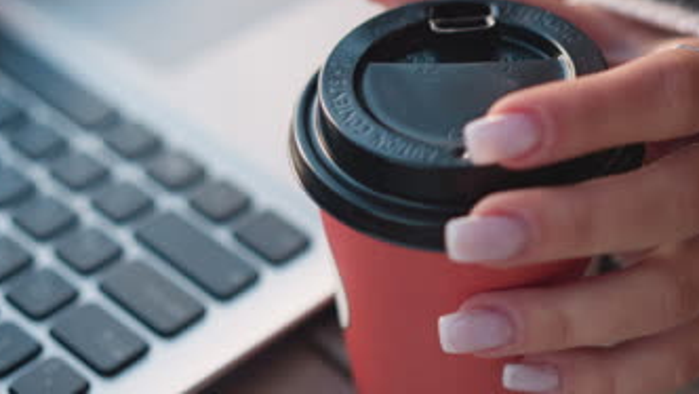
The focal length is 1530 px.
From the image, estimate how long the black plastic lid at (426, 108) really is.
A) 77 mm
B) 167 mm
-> A
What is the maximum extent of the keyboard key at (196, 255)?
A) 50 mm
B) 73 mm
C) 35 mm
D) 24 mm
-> C
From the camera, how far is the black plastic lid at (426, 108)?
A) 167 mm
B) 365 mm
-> B
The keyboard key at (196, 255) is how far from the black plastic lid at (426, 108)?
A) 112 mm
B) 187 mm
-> A
